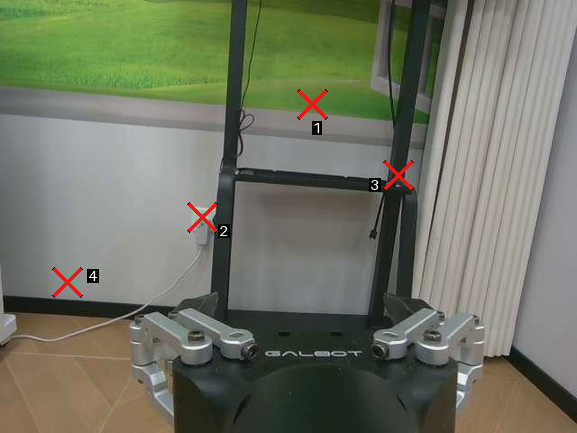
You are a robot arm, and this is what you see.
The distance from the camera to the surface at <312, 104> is 115.1cm.
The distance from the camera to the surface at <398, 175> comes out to 109.5cm.
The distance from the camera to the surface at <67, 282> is 124.6cm.
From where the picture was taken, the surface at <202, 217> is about 120.5cm away.
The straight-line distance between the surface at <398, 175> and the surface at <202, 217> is 65.7cm.
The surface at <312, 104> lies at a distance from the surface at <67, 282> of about 105.6cm.
